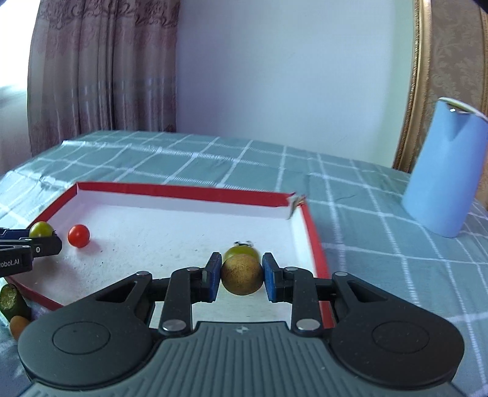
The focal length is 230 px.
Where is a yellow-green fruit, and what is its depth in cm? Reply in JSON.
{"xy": [241, 273], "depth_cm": 12.4}
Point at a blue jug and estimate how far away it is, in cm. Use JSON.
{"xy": [431, 208], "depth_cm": 30.0}
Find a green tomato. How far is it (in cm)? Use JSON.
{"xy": [236, 251], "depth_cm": 13.8}
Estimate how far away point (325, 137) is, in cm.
98.4
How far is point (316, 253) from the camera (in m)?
0.204
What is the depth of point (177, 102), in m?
1.273
